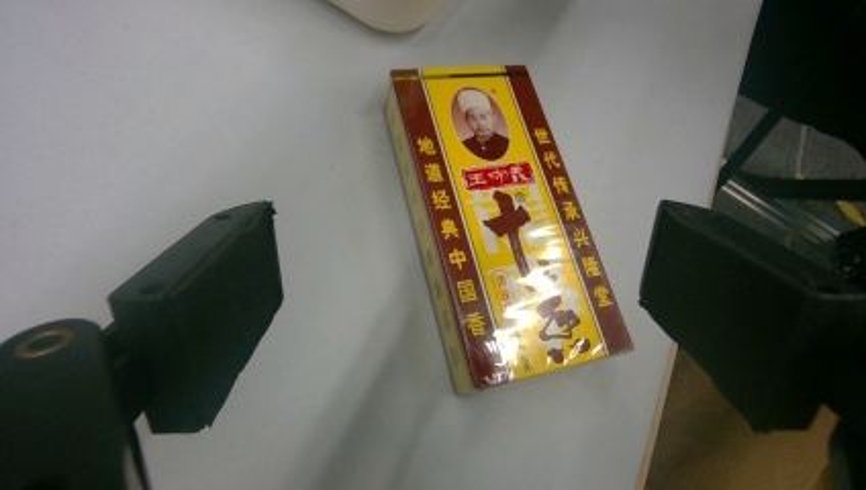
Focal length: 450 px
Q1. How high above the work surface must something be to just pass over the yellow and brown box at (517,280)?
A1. Roughly 2.4 cm

